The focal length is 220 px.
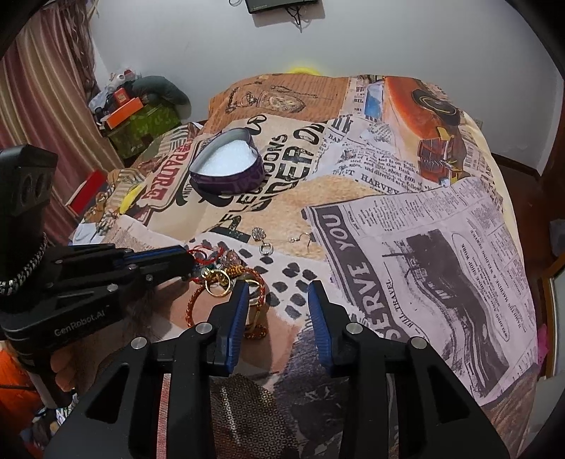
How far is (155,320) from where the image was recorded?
129 mm

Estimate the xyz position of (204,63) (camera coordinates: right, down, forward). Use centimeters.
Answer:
(-49.3, -118.4, 112.0)

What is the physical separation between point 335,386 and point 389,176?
0.23 meters

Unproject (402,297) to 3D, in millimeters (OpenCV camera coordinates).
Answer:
(92, 46, 134)

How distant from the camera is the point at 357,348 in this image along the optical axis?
2.62 inches

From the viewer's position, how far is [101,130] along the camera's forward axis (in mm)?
1162

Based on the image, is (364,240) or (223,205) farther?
(223,205)

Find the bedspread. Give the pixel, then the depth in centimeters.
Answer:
[406,247], 17.4 centimeters

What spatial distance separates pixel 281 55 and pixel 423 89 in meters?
0.97

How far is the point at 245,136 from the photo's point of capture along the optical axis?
0.29 meters

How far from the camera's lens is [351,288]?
0.14m

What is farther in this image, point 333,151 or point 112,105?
point 112,105

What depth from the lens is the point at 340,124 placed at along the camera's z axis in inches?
13.09

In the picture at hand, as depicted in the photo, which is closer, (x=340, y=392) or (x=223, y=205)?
(x=340, y=392)

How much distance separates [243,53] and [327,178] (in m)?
1.38

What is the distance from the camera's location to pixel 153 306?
0.14 metres

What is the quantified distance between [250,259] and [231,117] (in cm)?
42.7

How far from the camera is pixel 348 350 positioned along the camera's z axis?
68 millimetres

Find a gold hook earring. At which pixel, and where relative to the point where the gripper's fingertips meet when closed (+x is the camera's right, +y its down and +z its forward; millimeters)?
[293, 239], offset (13, -32, 45)
